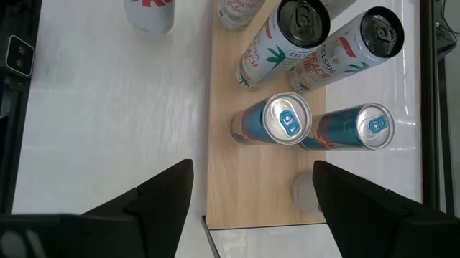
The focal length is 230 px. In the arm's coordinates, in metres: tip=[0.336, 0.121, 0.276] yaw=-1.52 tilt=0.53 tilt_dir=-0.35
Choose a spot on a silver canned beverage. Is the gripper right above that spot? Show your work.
Silver canned beverage: pixel (275, 122)
Where the gripper would land: (201, 163)
Error right in the picture ≈ 0.054 m
Error up in the picture ≈ 0.041 m
Picture right, in the arm's axes = (cos(yaw), sin(yaw)) = (cos(-1.52), sin(-1.52)) = (0.051, -0.999)
Picture up, in the arm's axes = (-sin(yaw), cos(yaw)) = (0.999, 0.051)
Move = error right · picture right + error up · picture up = 0.054 · (0.051, -0.999) + 0.041 · (0.999, 0.051) = (0.044, -0.052) m
New position = tip + move = (0.336, 0.121) + (0.044, -0.052) = (0.380, 0.069) m
Length of the move = √(0.044² + (-0.052)²) = 0.068 m
Lined up (within 0.02 m)? 0.068 ≥ 0.02, so no
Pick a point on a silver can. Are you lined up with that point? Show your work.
Silver can: pixel (149, 13)
Where the gripper would land: (201, 163)
Error right in the picture ≈ -0.079 m
Error up in the picture ≈ 0.188 m
Picture right, in the arm's axes = (cos(yaw), sin(yaw)) = (cos(-1.52), sin(-1.52)) = (0.051, -0.999)
Picture up, in the arm's axes = (-sin(yaw), cos(yaw)) = (0.999, 0.051)
Move = error right · picture right + error up · picture up = -0.079 · (0.051, -0.999) + 0.188 · (0.999, 0.051) = (0.184, 0.089) m
New position = tip + move = (0.336, 0.121) + (0.184, 0.089) = (0.520, 0.210) m
Length of the move = √(0.184² + 0.089²) = 0.204 m
Lined up (within 0.02 m)? 0.204 ≥ 0.02, so no
